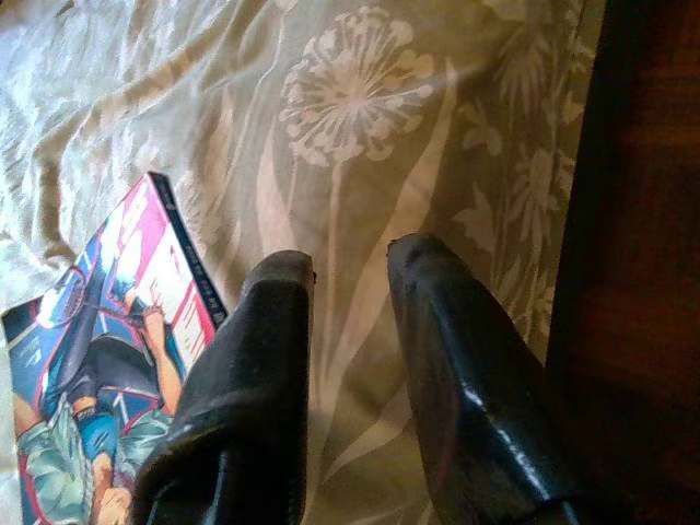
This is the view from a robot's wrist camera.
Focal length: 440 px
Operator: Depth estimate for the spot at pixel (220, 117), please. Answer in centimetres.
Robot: 24.7 centimetres
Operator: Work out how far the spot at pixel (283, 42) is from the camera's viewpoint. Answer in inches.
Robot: 8.9 inches
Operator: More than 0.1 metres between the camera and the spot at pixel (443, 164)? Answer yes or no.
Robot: yes
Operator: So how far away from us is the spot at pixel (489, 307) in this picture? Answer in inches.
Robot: 2.7 inches
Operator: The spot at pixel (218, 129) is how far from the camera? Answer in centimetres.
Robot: 24.6 centimetres
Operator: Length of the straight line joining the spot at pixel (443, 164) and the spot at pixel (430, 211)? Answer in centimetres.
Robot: 1.9 centimetres
